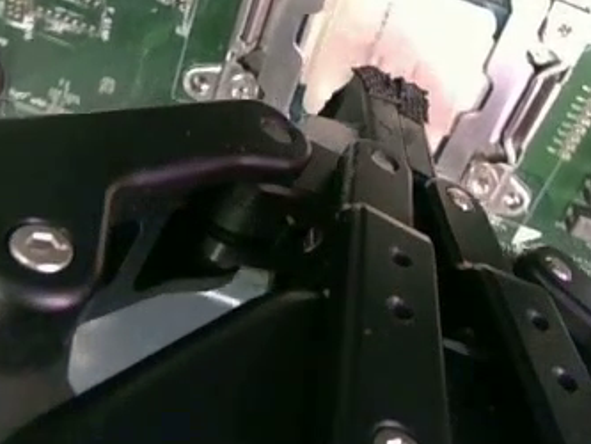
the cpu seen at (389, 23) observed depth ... 16.8 centimetres.
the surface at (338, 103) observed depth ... 15.0 centimetres.
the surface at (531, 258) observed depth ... 11.8 centimetres.
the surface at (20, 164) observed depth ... 8.0 centimetres.
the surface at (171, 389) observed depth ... 6.9 centimetres.
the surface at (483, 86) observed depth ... 17.4 centimetres.
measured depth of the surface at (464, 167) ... 18.8 centimetres.
